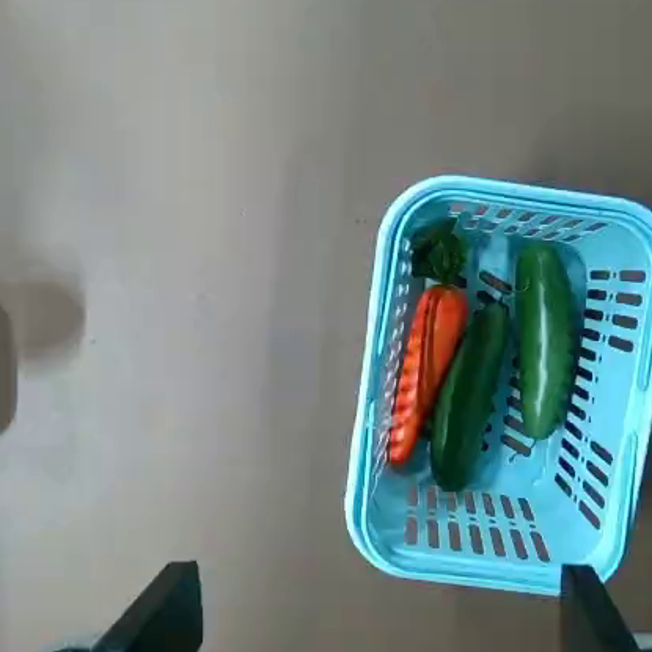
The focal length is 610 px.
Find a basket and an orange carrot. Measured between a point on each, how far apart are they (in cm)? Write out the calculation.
Basket: pixel (519, 377), depth ≈ 54.4 cm
Orange carrot: pixel (426, 368), depth ≈ 52.0 cm
Offset in the image plane ≈ 8.4 cm
Depth offset = 54.4 − 52.0 = 2.4 cm
Total distance = √(offset in the image plane² + depth offset²) = √(8.4² + 2.4²) = 8.7 cm
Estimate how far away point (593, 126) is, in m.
0.53
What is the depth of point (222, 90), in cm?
52.1
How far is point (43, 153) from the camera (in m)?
0.53
